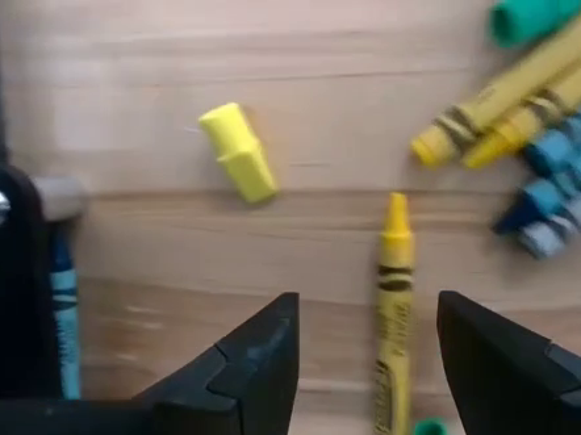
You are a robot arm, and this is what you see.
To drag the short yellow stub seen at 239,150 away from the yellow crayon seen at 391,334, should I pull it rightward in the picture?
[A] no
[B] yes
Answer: [A] no
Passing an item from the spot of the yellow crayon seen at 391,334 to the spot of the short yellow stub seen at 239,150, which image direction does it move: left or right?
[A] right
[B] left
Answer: [B] left
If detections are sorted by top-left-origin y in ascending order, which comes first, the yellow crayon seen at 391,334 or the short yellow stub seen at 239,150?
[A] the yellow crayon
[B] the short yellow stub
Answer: [B] the short yellow stub
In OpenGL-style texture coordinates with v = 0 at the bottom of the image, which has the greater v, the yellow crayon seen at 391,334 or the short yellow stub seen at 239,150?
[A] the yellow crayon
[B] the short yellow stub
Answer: [B] the short yellow stub
